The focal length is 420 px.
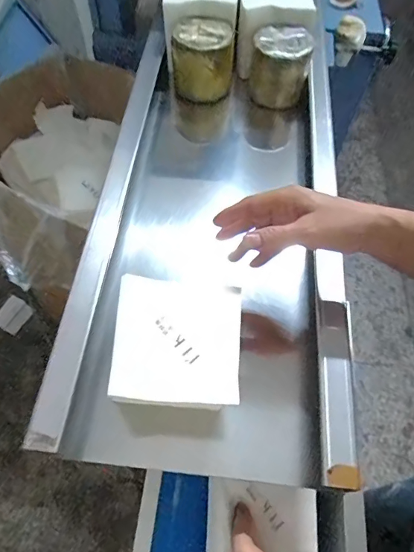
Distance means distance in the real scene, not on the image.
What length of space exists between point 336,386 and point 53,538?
3.702 feet

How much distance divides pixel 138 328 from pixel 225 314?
0.084m

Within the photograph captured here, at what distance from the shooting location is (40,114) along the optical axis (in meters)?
1.071

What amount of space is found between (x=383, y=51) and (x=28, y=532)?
163.7cm

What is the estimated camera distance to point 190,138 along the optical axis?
31.02 inches

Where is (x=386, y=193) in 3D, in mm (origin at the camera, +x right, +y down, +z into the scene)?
(826, -381, 1913)

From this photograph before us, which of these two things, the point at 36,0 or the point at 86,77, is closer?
the point at 86,77

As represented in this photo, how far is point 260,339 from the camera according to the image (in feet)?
2.116

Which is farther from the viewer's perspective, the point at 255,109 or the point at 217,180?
the point at 217,180

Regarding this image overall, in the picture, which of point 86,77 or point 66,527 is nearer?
point 86,77

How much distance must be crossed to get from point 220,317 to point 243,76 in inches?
18.54

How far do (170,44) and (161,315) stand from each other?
0.485m

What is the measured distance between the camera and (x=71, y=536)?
46.30 inches

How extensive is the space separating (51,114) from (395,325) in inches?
51.56

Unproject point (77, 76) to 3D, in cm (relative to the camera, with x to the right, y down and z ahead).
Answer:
(-33.3, -51.3, 107.0)

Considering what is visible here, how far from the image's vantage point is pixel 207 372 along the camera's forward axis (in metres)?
0.378

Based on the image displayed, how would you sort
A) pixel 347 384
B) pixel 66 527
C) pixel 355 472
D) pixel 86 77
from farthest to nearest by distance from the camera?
1. pixel 66 527
2. pixel 86 77
3. pixel 347 384
4. pixel 355 472

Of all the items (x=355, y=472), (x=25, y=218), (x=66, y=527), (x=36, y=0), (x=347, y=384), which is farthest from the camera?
(x=36, y=0)

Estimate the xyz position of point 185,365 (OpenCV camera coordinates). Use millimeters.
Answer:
(-19, 82, 380)

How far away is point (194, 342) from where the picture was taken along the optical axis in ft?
1.281

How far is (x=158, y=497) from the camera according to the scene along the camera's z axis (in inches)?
22.37

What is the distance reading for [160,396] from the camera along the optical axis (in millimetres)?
364

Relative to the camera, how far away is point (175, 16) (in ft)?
2.159
